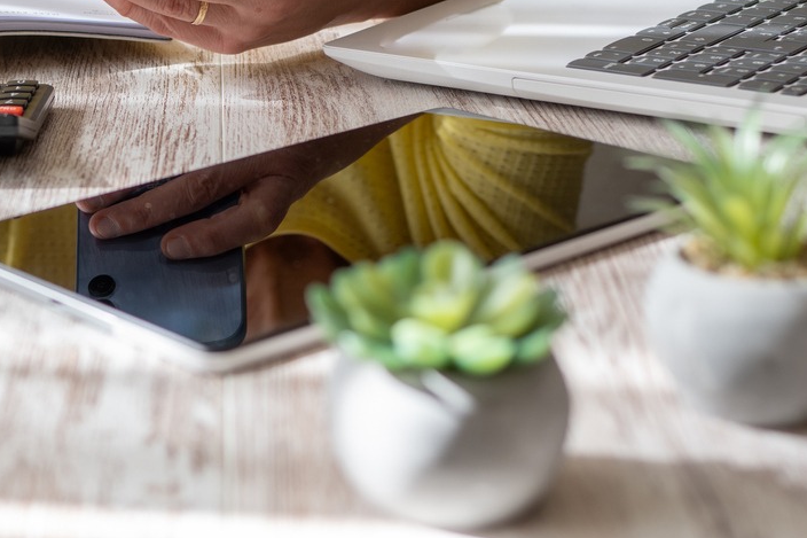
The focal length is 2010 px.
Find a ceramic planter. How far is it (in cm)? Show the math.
Position in the image: (448, 438)
Endpoints: (333, 433), (563, 446)
Apparent size = √((563 − 333)² + (446 − 433)²) = 230 px
Actual size ≈ 6.3 cm
Distance from the camera = focal length × actual size ÷ apparent size = 2010 × 6.3 ÷ 230 = 55.1 cm
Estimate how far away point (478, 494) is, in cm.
55.2
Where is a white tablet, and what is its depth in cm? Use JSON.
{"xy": [311, 231], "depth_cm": 69.2}
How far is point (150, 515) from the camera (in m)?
0.57
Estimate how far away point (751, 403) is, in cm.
58.5
